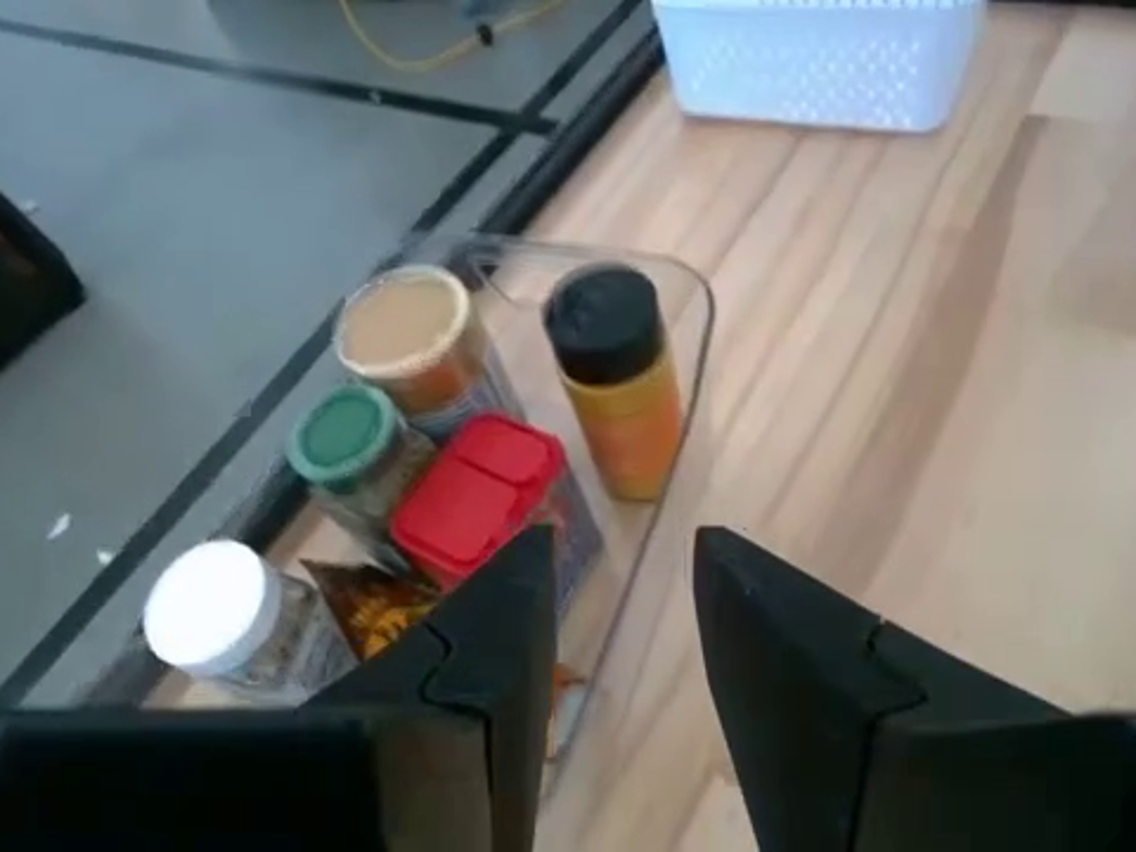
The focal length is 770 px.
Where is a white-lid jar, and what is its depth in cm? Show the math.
Pixel: (240, 625)
Edge pixels: (219, 681), (283, 576)
Span in the image = √((283 − 219)² + (681 − 576)²) = 123 px
Real span ≈ 4.0 cm
Depth = focal length × real span ÷ span in the image = 770 × 4.0 ÷ 123 = 25.0 cm
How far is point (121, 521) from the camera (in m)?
1.574
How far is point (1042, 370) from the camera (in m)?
0.356
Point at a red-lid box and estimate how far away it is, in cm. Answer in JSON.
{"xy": [498, 486], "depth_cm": 28.9}
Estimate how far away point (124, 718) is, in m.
0.037
